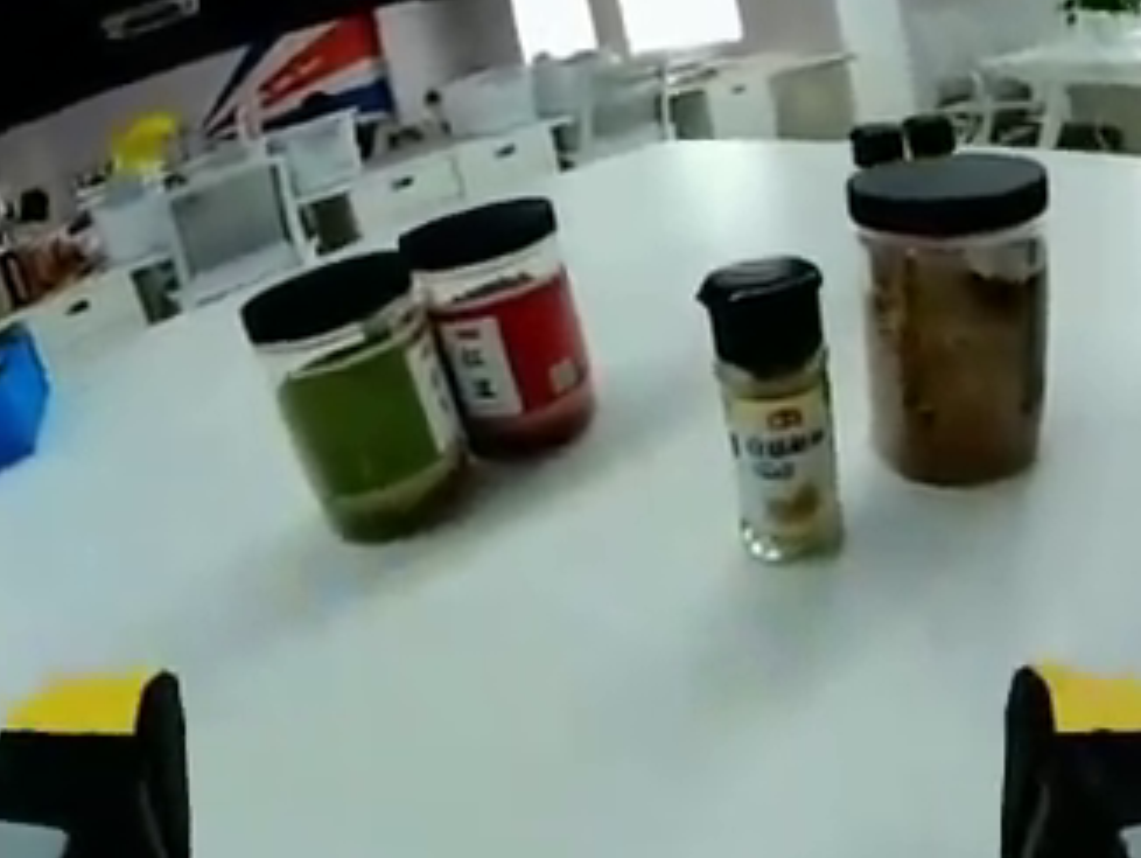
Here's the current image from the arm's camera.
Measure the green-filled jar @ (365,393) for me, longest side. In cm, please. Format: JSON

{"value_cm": 12.6}

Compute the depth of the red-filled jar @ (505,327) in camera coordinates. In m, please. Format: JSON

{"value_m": 0.361}

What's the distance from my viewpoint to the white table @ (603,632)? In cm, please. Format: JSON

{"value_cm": 25.4}

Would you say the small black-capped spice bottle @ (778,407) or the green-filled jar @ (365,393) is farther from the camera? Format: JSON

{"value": "green-filled jar"}

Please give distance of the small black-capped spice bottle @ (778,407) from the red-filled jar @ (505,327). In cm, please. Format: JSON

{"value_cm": 16.2}

